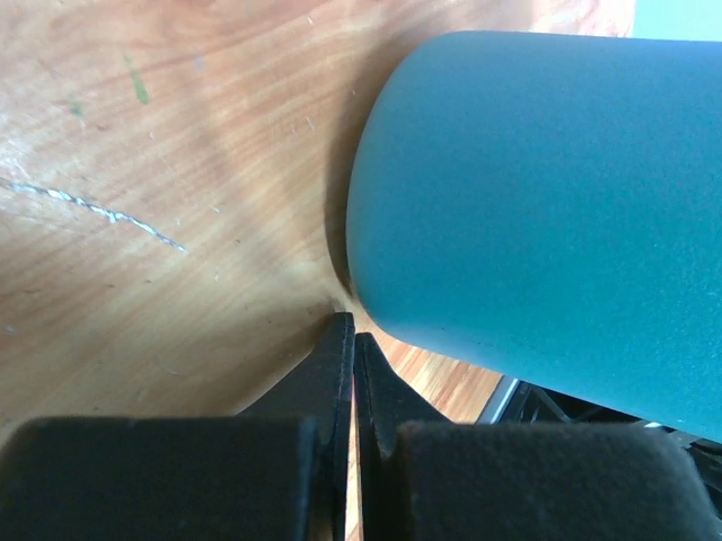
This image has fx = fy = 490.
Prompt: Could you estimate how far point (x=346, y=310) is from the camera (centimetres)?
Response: 15.3cm

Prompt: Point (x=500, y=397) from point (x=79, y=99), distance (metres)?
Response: 0.316m

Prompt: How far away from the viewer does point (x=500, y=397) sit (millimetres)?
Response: 335mm

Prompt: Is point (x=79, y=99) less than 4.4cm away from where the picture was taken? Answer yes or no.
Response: no

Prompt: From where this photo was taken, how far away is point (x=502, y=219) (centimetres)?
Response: 10.8cm

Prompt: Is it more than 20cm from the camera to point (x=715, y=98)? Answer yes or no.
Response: no

